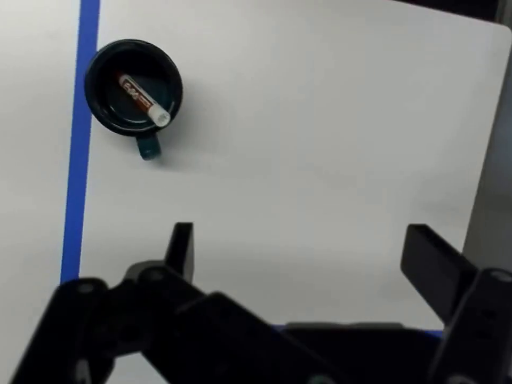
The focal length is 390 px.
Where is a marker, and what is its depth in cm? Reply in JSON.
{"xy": [143, 99], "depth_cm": 43.5}
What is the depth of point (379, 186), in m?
0.60
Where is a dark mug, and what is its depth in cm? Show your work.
Position in the image: (161, 66)
Edge pixels: (94, 56), (172, 120)
Size in the image = √((172 − 94)² + (120 − 56)²) = 101 px
Real size ≈ 10.5 cm
Distance = focal length × real size / size in the image = 390 × 10.5 / 101 = 40.5 cm
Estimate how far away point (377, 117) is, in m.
0.58
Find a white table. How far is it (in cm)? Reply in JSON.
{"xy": [306, 133], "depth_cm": 56.6}
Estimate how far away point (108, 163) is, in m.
0.53
